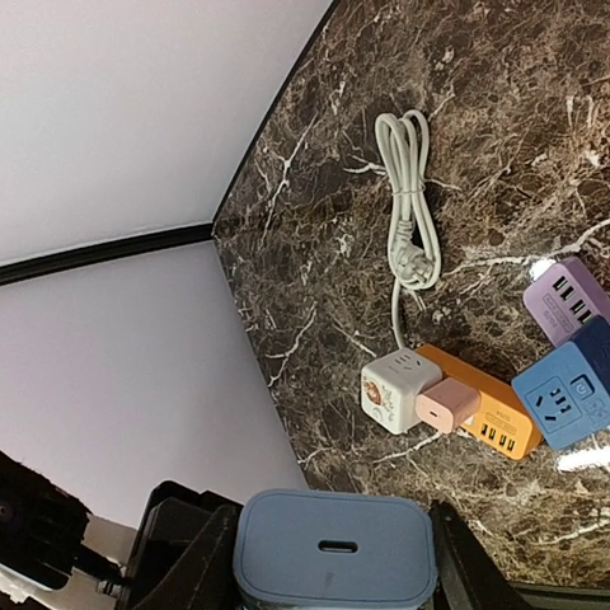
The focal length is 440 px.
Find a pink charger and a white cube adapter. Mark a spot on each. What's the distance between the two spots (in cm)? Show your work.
Pink charger: pixel (449, 404), depth ≈ 35.7 cm
White cube adapter: pixel (400, 389), depth ≈ 37.2 cm
Difference across the image ≈ 4.2 cm
Depth difference = 37.2 - 35.7 = 1.5 cm
Total distance = √(difference across the image² + depth difference²) = √(4.2² + 1.5²) = 4.5 cm
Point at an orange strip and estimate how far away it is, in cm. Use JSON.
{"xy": [492, 417], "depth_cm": 36.6}
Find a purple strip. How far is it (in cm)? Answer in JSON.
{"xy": [576, 298], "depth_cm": 27.9}
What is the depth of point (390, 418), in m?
0.39
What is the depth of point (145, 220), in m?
0.81
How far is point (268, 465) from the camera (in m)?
0.84
